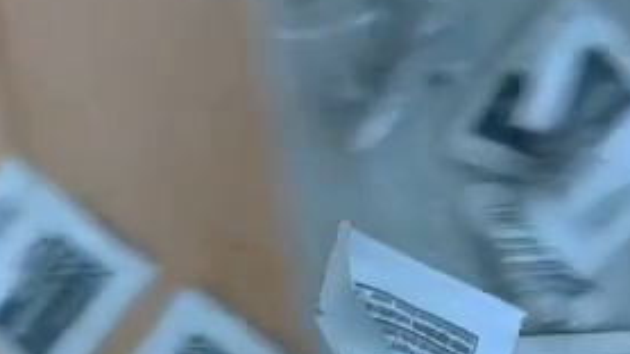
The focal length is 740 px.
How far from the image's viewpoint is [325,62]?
0.203 meters

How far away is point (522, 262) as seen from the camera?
20.3 cm

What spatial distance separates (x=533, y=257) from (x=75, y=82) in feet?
0.442

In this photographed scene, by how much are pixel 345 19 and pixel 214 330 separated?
0.306 ft

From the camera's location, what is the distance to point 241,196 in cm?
20.5

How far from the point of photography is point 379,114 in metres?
0.204

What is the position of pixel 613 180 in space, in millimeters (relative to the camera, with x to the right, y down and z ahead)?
(81, 1, 203)

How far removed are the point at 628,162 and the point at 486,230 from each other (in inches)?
1.65

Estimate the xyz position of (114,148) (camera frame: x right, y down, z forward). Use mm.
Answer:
(-56, -8, 204)

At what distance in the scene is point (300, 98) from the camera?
0.204 m

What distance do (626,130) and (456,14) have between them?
0.055m

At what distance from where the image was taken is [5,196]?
8.03 inches

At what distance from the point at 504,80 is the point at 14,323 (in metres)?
0.152

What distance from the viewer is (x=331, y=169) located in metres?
0.205

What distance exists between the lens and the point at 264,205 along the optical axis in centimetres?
20.6

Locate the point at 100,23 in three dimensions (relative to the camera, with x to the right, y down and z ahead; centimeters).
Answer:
(-5.8, -4.1, 20.2)

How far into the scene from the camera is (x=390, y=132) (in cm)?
20.4

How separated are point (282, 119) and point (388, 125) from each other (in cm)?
2.9
